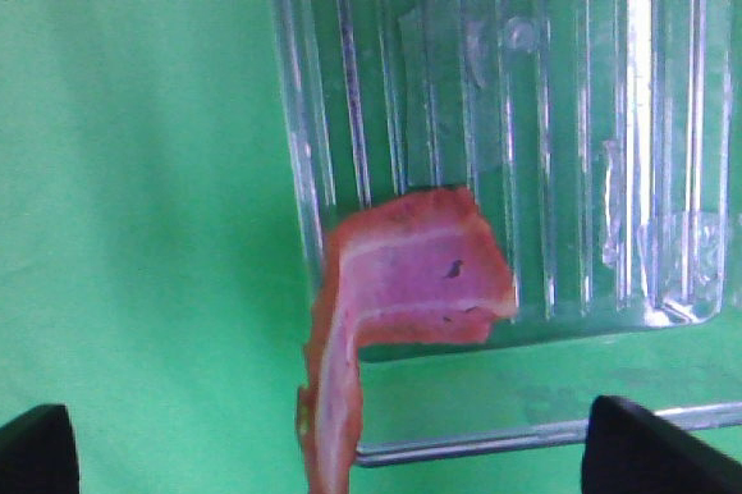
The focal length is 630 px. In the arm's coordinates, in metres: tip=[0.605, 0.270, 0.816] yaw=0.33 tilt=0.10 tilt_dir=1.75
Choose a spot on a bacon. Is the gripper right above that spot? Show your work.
Bacon: at (397, 321)
Where the gripper would land: (329, 445)
Error right in the picture ≈ 0.025 m
Error up in the picture ≈ -0.002 m
Picture right, in the arm's axes = (cos(yaw), sin(yaw)) = (cos(0.33), sin(0.33)) = (0.946, 0.324)
Picture up, in the arm's axes = (-sin(yaw), cos(yaw)) = (-0.324, 0.946)
Move = error right × picture right + error up × picture up = 0.025 × (0.946, 0.324) + (-0.002) × (-0.324, 0.946) = (0.024, 0.006) m
New position = tip + move = (0.605, 0.270) + (0.024, 0.006) = (0.629, 0.276) m
Distance to move = √(0.024² + 0.006²) = 0.025 m
Lined up (within 0.02 m)? 0.025 ≥ 0.02, so no
